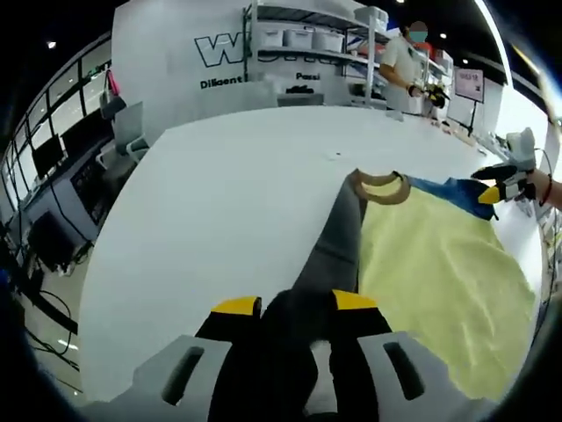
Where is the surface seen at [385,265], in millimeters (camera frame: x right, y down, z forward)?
(101, 56, 165)

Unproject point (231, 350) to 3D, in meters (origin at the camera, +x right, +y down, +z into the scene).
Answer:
(-0.021, 0.054, 0.056)

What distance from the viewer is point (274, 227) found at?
0.709ft

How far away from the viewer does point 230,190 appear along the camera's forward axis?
0.28 metres

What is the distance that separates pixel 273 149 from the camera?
1.283 ft

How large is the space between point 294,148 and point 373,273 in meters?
0.31

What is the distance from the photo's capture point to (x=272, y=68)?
1910 millimetres

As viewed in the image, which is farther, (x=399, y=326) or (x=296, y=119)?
(x=296, y=119)

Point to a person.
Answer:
[399, 66]

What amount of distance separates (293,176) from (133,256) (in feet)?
0.88

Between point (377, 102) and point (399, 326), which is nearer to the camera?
point (399, 326)

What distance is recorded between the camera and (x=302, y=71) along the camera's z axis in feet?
6.77

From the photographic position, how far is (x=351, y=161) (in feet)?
1.14

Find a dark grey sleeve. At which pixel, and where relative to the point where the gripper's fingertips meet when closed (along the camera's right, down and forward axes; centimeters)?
(338, 237), offset (5.3, -2.5, 4.8)

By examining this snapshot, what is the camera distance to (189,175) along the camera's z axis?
31.7cm

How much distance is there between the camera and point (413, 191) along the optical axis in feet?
0.87

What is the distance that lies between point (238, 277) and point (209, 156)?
0.989 ft

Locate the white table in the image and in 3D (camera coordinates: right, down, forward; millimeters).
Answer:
(228, 202), at (-79, -12, 252)

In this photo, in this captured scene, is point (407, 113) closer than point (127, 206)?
No

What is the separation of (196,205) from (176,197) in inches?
1.97

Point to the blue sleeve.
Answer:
(452, 189)
